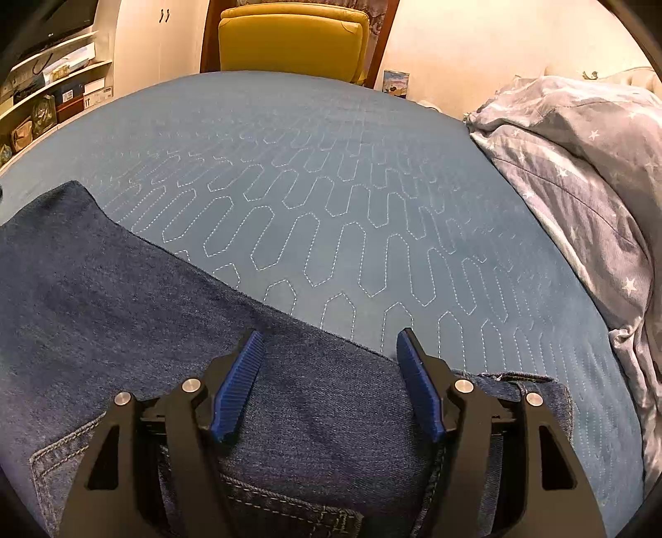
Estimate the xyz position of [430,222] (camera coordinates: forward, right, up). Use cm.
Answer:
(21.5, 8.7, 4.7)

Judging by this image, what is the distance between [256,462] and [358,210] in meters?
0.183

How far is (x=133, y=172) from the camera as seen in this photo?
0.183m

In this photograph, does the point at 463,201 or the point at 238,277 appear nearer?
the point at 238,277

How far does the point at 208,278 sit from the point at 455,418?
0.422 feet

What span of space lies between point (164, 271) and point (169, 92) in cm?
72.8

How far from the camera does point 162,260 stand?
12.8cm

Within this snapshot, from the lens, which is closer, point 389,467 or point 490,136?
point 389,467

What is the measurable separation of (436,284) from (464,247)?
2.67 inches

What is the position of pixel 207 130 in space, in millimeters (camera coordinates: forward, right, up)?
(273, -166, 192)

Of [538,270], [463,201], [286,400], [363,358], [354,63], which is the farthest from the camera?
[354,63]

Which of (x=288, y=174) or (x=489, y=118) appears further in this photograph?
(x=489, y=118)

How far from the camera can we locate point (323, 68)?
3.222ft

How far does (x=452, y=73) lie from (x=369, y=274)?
6.375ft

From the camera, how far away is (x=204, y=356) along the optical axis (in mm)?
98

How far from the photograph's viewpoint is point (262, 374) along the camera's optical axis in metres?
0.103

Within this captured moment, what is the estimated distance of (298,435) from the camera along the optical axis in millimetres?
87

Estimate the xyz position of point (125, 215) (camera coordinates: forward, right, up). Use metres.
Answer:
(0.144, -0.159, 0.045)

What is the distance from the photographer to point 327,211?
0.625ft

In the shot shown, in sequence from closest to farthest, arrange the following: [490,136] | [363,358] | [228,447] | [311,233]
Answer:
[228,447], [363,358], [311,233], [490,136]

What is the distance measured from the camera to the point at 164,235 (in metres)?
0.141

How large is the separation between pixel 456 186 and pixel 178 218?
321 mm

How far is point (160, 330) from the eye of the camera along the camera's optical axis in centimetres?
10.4
